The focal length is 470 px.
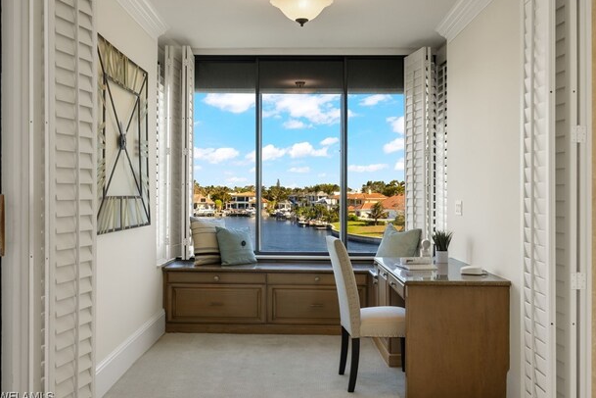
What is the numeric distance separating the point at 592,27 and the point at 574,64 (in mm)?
245

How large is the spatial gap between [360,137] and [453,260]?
1.61m

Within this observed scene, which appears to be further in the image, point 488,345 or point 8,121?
point 488,345

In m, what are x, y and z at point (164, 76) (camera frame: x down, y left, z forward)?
(-1.14, 1.25, 4.43)

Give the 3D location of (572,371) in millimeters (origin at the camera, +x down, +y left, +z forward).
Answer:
(802, -1280, 2199)

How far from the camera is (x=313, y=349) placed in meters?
3.85

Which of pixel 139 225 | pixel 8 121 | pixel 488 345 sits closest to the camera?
pixel 8 121

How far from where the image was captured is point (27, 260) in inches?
79.4

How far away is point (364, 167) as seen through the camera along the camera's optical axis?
4749 millimetres

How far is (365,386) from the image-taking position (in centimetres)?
309

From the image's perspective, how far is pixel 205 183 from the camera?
188 inches

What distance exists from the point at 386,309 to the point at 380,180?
73.9 inches

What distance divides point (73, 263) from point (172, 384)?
1331mm

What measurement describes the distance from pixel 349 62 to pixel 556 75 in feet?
8.79

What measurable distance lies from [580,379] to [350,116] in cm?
316

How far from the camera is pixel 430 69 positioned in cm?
438

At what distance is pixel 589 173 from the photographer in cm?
219

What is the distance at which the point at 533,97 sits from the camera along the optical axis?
240 cm

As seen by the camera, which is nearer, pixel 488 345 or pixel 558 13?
pixel 558 13

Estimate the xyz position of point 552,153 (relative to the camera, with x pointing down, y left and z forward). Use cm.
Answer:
(-22, -122, 225)

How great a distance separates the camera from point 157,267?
414cm

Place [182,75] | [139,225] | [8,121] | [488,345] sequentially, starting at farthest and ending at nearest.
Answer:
[182,75]
[139,225]
[488,345]
[8,121]

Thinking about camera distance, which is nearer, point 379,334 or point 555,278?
point 555,278
